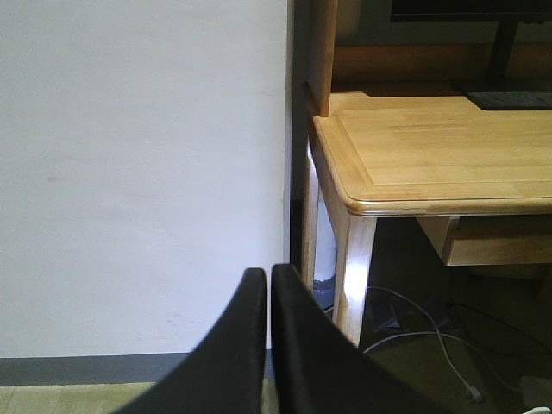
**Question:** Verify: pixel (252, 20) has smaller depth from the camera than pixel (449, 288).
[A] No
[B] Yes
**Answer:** B

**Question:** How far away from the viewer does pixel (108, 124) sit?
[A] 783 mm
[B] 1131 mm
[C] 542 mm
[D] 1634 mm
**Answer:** A

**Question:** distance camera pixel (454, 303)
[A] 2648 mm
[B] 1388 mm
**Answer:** B

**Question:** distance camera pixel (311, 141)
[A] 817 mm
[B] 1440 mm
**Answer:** A

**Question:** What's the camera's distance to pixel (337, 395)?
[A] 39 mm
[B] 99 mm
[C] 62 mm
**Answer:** C

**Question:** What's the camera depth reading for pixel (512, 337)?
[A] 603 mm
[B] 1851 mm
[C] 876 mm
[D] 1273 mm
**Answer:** D

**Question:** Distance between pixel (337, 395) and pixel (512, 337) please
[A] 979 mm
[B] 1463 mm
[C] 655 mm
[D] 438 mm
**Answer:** B

